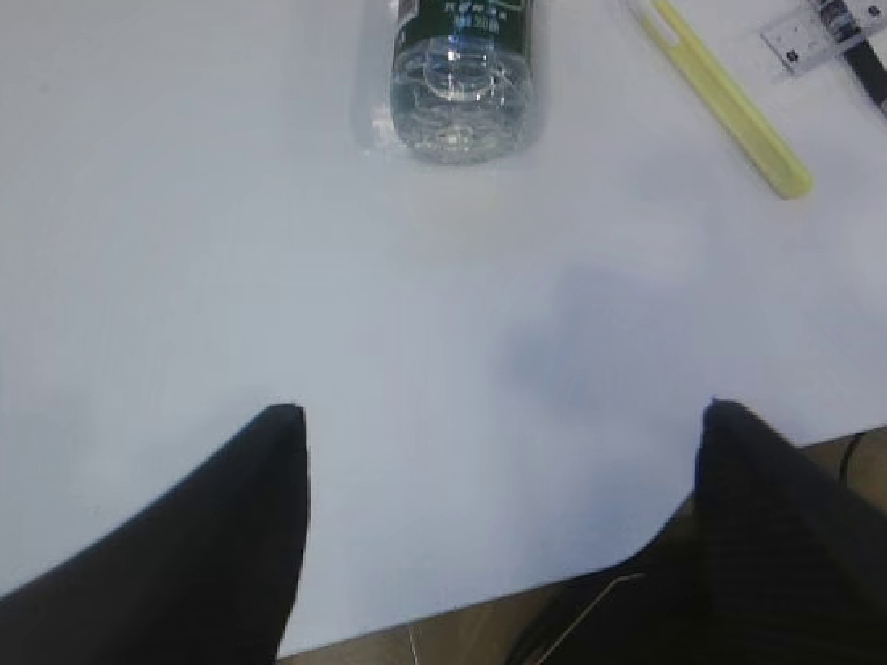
* **claw alignment to the bottle at <462, 45>:** left 13 mm; up 36 mm
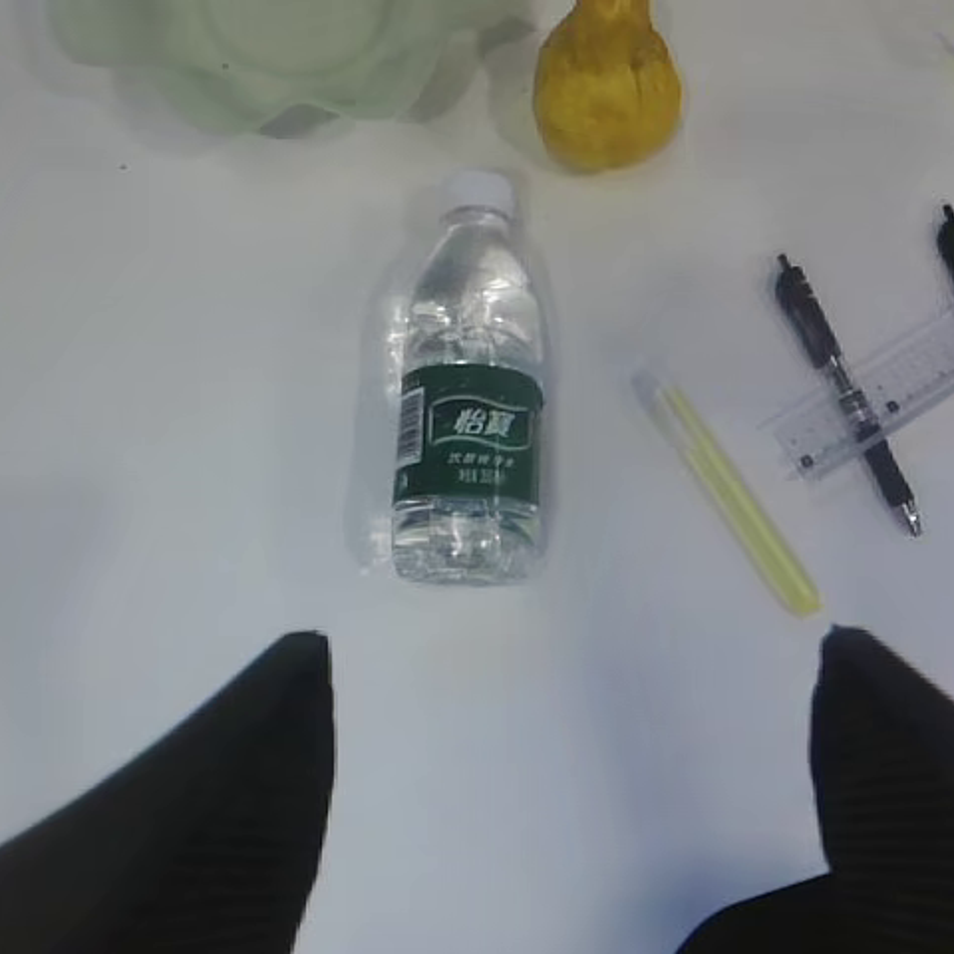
* **claw alignment to the yellow pear at <609, 88>:** right 19 mm; up 64 mm
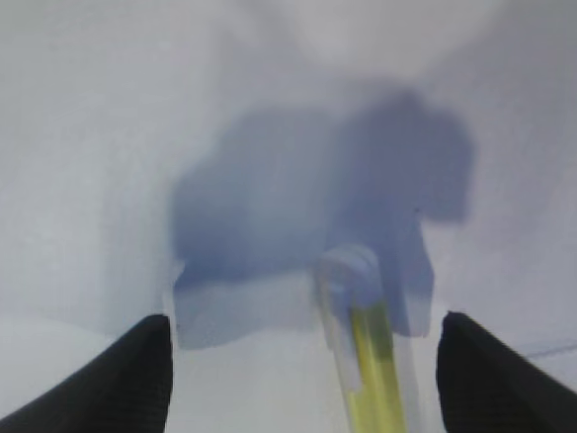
* **claw alignment to the yellow-green pen at <350, 286>:** right 11 mm; up 16 mm
